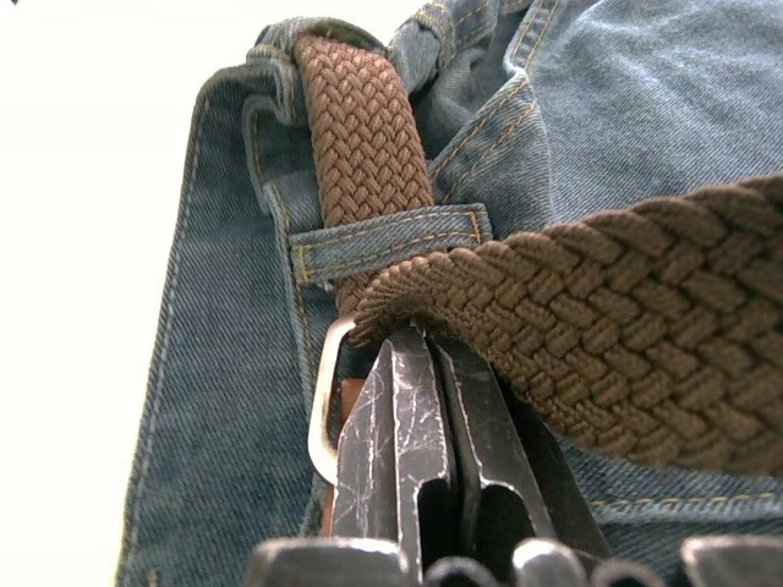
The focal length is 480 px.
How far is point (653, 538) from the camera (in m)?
0.089
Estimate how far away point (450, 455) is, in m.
0.060
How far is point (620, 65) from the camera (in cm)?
16.9
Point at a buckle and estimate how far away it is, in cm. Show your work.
Position in the image: (326, 404)
Edge pixels: (320, 475), (337, 321)
Apparent size = sqrt((337 - 320)**2 + (475 - 321)**2) = 155 px
True size ~ 3.3 cm
Distance from the camera = focal length * true size / apparent size = 480 * 3.3 / 155 = 10.2 cm
